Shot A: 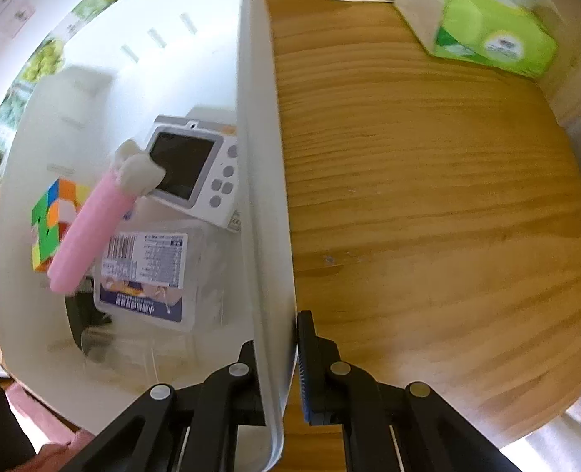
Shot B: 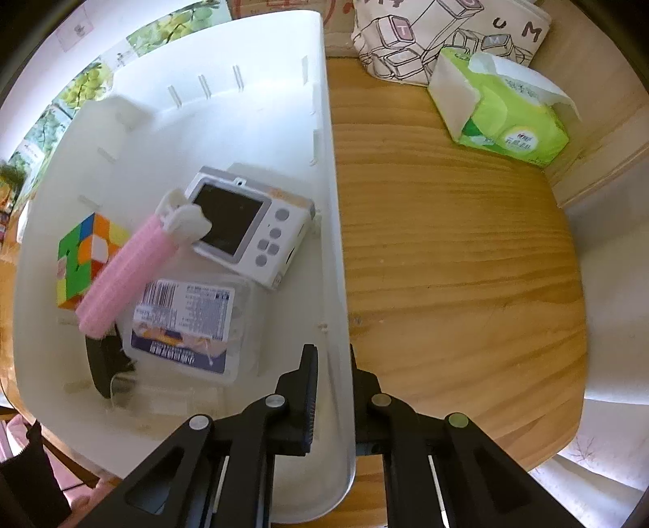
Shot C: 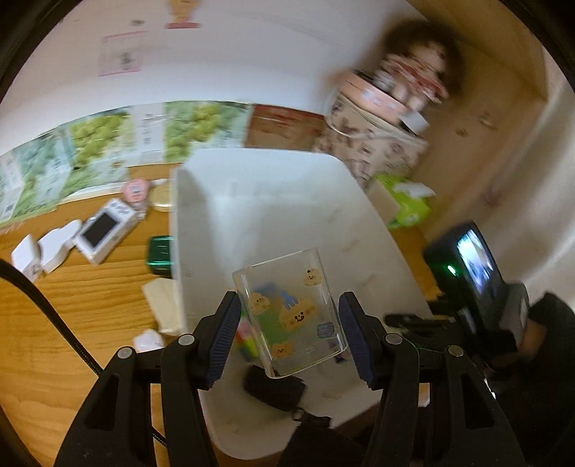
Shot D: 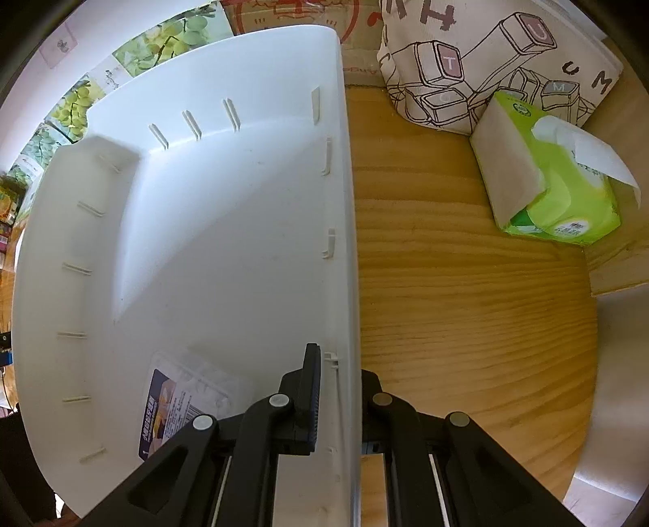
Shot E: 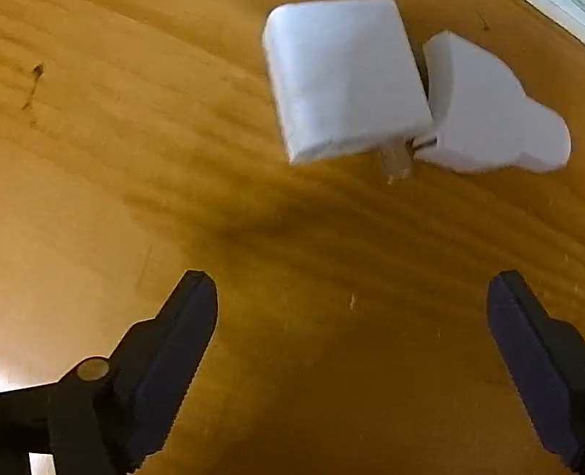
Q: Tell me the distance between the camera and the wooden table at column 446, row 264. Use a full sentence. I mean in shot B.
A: Measured from the camera, the wooden table at column 446, row 264 is 17.4 cm away.
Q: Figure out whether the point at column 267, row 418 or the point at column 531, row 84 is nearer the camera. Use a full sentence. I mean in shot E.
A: In the comparison between the point at column 531, row 84 and the point at column 267, row 418, the closer to the camera is the point at column 267, row 418.
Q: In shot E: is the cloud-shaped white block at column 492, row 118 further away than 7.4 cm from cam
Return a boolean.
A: true
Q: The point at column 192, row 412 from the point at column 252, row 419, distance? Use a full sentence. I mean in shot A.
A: Taking depth into account, the point at column 192, row 412 and the point at column 252, row 419 are 1.8 cm apart.
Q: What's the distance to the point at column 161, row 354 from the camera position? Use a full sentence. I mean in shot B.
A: The camera is separated from the point at column 161, row 354 by 12.9 cm.
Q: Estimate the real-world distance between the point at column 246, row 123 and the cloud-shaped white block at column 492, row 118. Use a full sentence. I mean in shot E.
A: The vector from the point at column 246, row 123 to the cloud-shaped white block at column 492, row 118 has a length of 10.4 cm.
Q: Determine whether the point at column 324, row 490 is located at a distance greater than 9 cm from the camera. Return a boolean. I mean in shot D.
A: true
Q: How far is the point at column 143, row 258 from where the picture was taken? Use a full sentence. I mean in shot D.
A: Relative to the camera, the point at column 143, row 258 sits at a depth of 16.3 cm.
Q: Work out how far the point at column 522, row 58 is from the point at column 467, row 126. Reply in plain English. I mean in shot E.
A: Straight-line distance, the point at column 522, row 58 to the point at column 467, row 126: 8.0 cm.
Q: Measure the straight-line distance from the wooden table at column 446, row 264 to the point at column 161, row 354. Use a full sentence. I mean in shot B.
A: A string stretched from the wooden table at column 446, row 264 to the point at column 161, row 354 would measure 20.9 cm.
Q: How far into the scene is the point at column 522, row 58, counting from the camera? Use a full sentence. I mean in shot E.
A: In camera coordinates, the point at column 522, row 58 has a depth of 20.4 cm.
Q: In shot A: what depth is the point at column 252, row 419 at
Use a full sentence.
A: Looking through the camera, the point at column 252, row 419 is about 6.3 cm away.
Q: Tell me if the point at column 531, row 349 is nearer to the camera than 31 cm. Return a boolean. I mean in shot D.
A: true
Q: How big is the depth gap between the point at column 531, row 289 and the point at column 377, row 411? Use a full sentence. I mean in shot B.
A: The point at column 531, row 289 sits deeper in the scene than the point at column 377, row 411, by 9.9 cm.
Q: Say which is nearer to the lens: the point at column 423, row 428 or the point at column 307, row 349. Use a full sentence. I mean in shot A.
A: The nearer to the camera, of the point at column 423, row 428 and the point at column 307, row 349, is the point at column 423, row 428.
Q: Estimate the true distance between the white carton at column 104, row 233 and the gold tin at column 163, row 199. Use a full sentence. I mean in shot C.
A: Between the white carton at column 104, row 233 and the gold tin at column 163, row 199, the distance is 9.9 cm.
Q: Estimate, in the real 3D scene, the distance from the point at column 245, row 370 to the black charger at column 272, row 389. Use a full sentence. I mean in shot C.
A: The distance of the point at column 245, row 370 from the black charger at column 272, row 389 is about 3.9 cm.
